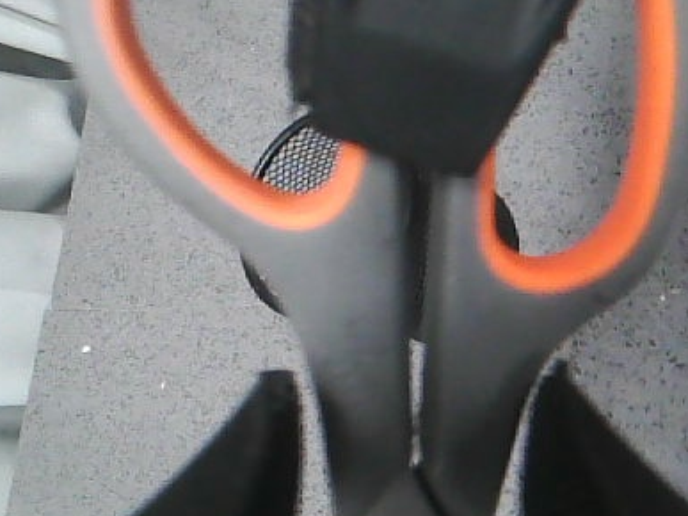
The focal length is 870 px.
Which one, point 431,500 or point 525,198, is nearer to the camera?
point 431,500

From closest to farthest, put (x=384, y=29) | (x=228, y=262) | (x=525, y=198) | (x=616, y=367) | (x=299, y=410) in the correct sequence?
(x=384, y=29), (x=299, y=410), (x=616, y=367), (x=525, y=198), (x=228, y=262)

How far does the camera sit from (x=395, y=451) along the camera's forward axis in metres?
0.12

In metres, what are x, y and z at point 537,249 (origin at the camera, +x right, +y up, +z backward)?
(0.088, 0.003, -0.392)

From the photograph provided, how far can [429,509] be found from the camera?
0.12 metres

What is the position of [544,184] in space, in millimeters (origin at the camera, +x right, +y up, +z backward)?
(92, 34, -396)

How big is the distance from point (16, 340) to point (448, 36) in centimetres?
54.4

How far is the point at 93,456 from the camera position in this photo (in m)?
0.53

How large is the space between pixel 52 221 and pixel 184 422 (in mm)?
189

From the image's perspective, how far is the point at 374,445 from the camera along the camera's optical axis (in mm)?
116

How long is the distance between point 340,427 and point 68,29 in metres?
0.06

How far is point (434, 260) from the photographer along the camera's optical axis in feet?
0.34

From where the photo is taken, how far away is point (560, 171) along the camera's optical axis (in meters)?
0.39

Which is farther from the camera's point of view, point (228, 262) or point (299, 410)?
point (228, 262)

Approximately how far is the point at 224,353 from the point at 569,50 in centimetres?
24.4

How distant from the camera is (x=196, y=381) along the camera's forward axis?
50.0 cm

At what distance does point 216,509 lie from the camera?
3.23 inches

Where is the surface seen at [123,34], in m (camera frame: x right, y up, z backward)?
(-0.023, 0.024, -0.094)

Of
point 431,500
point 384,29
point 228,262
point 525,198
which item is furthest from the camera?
point 228,262

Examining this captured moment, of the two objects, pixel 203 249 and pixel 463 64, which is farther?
pixel 203 249

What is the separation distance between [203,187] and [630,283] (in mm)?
50

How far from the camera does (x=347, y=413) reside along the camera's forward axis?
4.45 inches
